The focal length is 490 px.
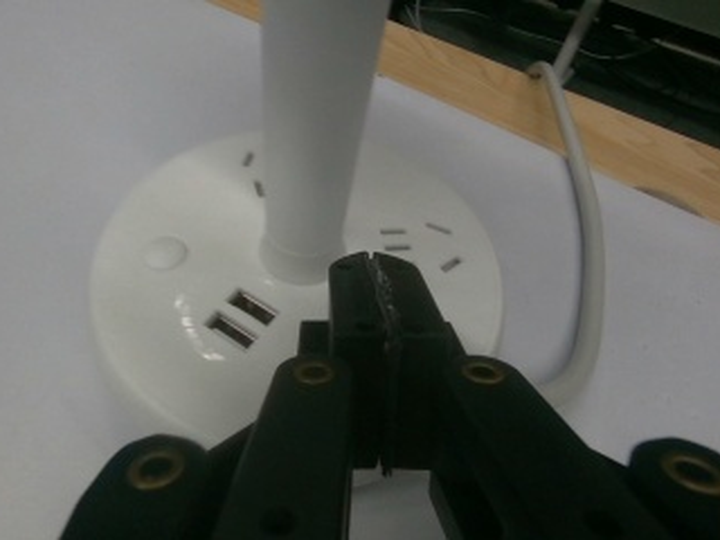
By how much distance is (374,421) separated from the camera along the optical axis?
0.080 metres

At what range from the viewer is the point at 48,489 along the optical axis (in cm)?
11.7

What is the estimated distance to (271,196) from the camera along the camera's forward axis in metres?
0.116

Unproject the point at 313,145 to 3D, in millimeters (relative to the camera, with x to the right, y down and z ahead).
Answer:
(-9, -25, 98)

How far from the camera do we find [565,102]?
0.822 feet

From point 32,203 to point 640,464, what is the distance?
0.640ft

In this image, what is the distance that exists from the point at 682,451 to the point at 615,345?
0.396 ft

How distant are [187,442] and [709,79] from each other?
2.146m

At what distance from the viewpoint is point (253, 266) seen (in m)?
0.132

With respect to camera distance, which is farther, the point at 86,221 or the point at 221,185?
the point at 86,221

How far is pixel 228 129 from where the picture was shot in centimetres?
21.1

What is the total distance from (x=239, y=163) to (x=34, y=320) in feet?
0.264

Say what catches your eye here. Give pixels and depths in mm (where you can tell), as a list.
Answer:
- stem (311, 124): 94 mm
- white cord (592, 239)

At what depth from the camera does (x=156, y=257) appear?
0.129m

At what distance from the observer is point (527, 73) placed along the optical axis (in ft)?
1.037

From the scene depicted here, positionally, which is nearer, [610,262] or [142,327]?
[142,327]

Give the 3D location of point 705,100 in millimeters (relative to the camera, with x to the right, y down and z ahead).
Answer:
(1152, -570, 1726)

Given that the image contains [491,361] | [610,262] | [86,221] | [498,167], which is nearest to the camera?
[491,361]
